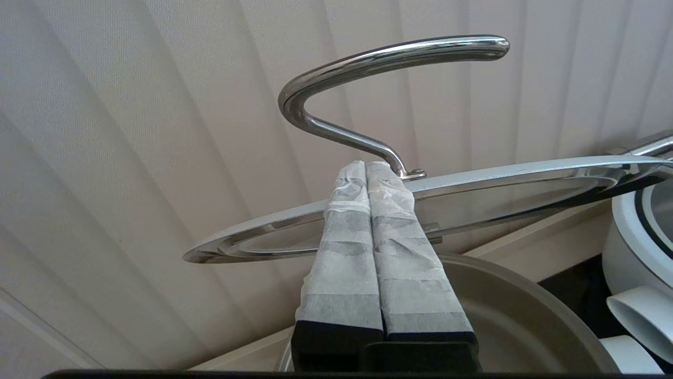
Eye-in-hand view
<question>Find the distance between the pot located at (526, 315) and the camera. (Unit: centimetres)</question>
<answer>36.6 cm</answer>
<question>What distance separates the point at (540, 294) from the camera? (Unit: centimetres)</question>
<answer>34.4 cm</answer>
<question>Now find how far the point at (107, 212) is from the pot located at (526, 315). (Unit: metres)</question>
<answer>0.454 m</answer>
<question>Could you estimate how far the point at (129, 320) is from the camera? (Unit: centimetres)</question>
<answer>45.0 cm</answer>
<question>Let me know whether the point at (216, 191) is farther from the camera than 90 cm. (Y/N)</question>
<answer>N</answer>
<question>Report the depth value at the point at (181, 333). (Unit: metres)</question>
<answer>0.488 m</answer>
